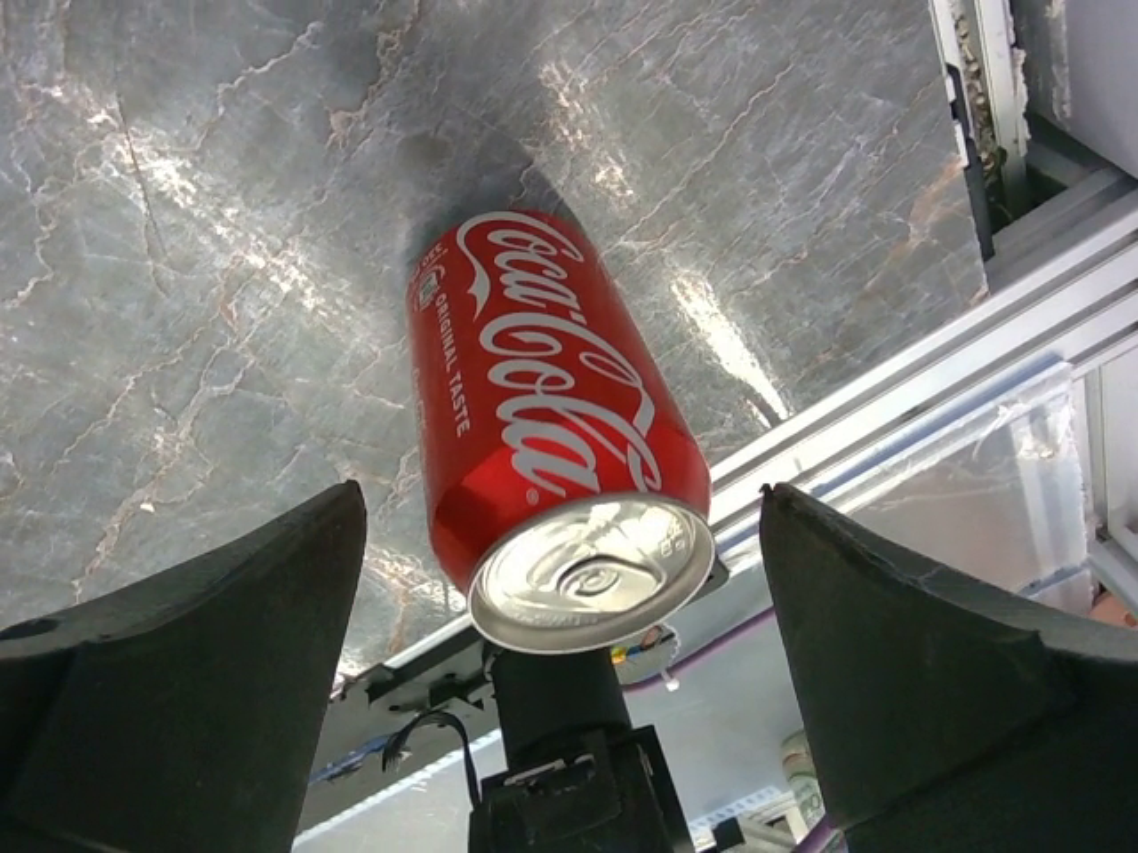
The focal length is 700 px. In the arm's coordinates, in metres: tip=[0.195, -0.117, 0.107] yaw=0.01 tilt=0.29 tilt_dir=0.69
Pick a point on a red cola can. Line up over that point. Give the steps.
Red cola can: at (566, 480)
Where the gripper would land: (490, 280)
Offset right in the image: about -0.002 m
Offset up in the image: about 0.017 m (measured parallel to the ground, though from here the point appears below the landing spot)
Image right, in the arm's axes = (cos(yaw), sin(yaw)) = (cos(0.01), sin(0.01)) = (1.000, 0.010)
Image up, in the arm's axes = (-sin(yaw), cos(yaw)) = (-0.010, 1.000)
Move = offset right * image right + offset up * image up = -0.002 * (1.000, 0.010) + 0.017 * (-0.010, 1.000) = (-0.002, 0.017) m
Target = tip + move = (0.195, -0.117) + (-0.002, 0.017) = (0.193, -0.100) m
Length of the move = sqrt((-0.002)^2 + 0.017^2) = 0.017 m
Lined up already (within 0.02 m)? 0.017 < 0.02, so yes
